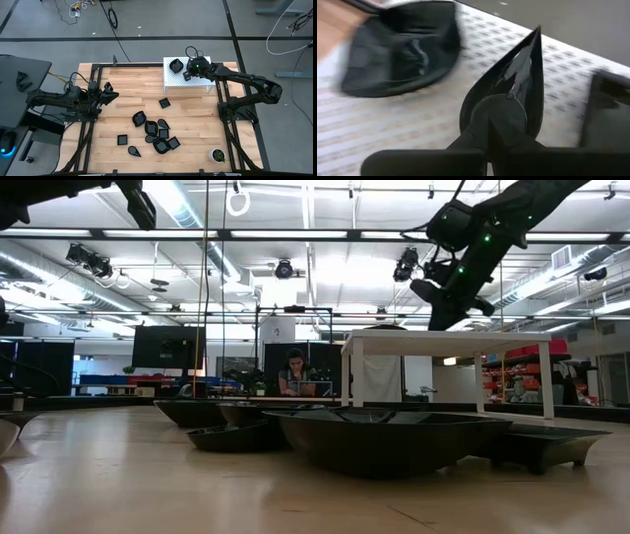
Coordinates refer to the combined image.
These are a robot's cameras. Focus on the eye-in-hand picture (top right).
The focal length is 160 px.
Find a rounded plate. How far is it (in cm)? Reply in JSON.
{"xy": [401, 53], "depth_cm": 12.6}
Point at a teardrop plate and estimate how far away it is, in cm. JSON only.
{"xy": [525, 63], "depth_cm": 10.7}
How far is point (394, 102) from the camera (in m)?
0.129
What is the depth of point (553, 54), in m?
0.147
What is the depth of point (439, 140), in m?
0.116
